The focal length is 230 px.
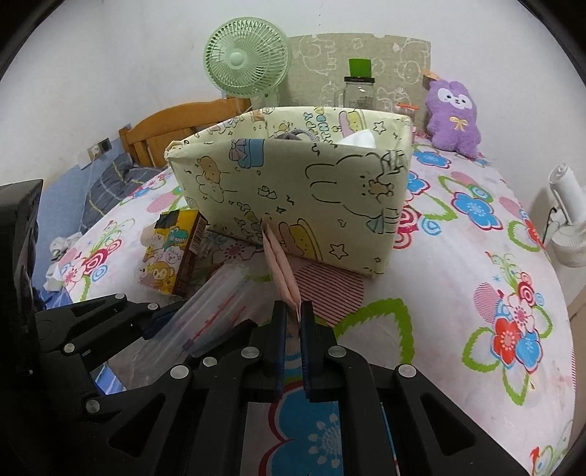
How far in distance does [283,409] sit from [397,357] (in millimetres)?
76

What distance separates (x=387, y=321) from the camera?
0.451 ft

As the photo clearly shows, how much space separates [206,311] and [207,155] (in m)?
0.108

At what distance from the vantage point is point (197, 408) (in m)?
0.058

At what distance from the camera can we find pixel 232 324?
0.134 metres

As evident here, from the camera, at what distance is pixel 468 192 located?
248 mm

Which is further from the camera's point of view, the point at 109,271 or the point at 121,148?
the point at 121,148

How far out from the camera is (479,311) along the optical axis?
125 mm

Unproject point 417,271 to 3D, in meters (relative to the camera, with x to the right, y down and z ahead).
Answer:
(0.104, 0.016, 0.164)

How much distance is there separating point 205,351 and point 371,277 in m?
0.127

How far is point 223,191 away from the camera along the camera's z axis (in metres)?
0.169

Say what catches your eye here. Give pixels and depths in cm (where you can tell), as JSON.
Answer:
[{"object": "glass jar", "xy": [359, 92]}, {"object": "flat pink tissue pack", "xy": [280, 267], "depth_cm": 13.1}, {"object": "purple plush", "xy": [454, 114], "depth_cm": 32.9}, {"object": "green fan", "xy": [245, 59], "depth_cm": 34.7}]

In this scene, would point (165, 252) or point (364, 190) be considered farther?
point (165, 252)

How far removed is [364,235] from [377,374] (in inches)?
3.49

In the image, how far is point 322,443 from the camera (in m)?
0.087

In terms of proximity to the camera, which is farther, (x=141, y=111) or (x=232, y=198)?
(x=141, y=111)

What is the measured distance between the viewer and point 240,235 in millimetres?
201

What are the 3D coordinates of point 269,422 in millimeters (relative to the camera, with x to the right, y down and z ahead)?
(-12, 96, 99)
